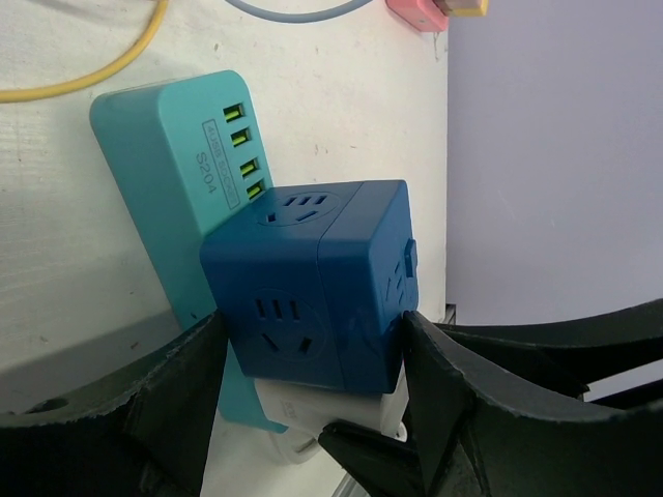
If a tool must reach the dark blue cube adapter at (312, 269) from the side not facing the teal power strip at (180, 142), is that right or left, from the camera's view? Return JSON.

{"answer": "right"}

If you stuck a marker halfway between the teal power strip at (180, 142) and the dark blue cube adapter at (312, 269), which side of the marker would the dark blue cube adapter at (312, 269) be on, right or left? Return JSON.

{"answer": "right"}

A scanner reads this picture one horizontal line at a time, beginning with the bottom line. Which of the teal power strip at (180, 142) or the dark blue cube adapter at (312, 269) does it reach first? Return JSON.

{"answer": "the dark blue cube adapter"}

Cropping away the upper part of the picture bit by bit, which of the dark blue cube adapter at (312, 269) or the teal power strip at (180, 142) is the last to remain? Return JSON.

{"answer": "the dark blue cube adapter"}

